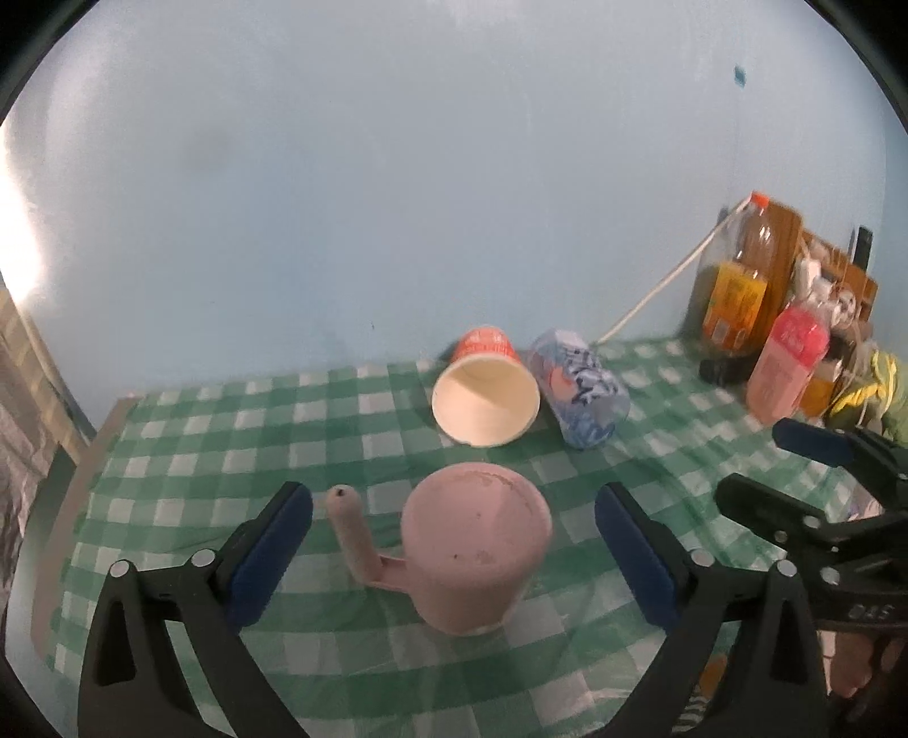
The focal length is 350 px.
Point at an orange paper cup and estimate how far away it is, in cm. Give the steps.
Pixel: (487, 395)
Edge pixels: (436, 421), (523, 365)
Apparent size = √((523 − 436)² + (421 − 365)²) = 103 px
Physical size ≈ 8.8 cm
Distance = focal length × physical size ÷ apparent size = 350 × 8.8 ÷ 103 = 29.9 cm
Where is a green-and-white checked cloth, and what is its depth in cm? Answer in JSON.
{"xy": [197, 460], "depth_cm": 27.2}
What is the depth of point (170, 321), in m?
0.313
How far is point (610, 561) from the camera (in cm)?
21.1
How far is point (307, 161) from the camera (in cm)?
26.3
